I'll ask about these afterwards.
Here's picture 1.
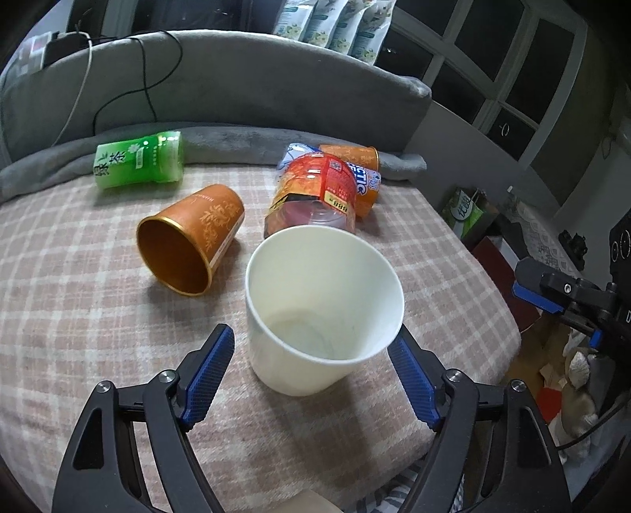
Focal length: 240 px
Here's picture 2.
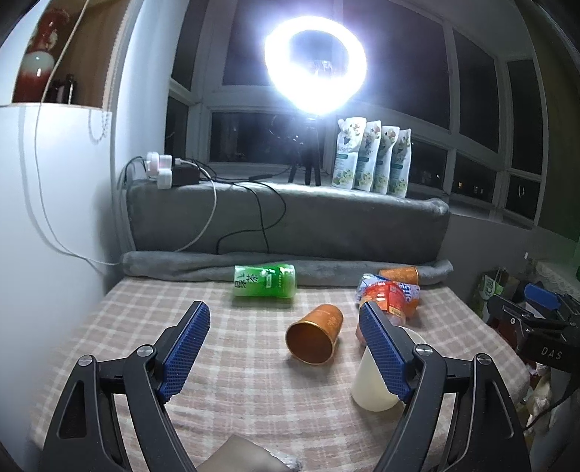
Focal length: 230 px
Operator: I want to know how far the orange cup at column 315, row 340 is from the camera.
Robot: 32.5 centimetres.
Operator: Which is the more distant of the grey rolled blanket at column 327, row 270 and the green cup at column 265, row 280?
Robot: The grey rolled blanket.
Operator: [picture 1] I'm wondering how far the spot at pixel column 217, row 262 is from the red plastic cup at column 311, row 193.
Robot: 8.8 centimetres.
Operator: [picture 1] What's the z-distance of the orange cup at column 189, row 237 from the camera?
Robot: 14.0 centimetres.
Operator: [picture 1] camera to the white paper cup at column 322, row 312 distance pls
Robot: 15.6 centimetres.
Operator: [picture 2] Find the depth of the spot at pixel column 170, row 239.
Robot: 48.1 centimetres.
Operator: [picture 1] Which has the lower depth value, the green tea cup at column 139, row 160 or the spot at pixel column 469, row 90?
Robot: The green tea cup at column 139, row 160.
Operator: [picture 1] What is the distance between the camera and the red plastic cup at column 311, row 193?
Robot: 18.3 centimetres.
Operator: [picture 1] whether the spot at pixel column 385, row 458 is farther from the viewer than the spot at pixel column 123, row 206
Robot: No.
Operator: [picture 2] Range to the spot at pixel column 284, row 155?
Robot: 120.9 centimetres.
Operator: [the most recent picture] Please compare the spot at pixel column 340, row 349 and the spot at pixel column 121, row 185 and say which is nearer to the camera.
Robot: The spot at pixel column 340, row 349.
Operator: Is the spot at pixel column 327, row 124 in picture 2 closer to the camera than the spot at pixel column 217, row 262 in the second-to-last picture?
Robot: No.
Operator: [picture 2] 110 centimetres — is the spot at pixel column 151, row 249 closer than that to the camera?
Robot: Yes.
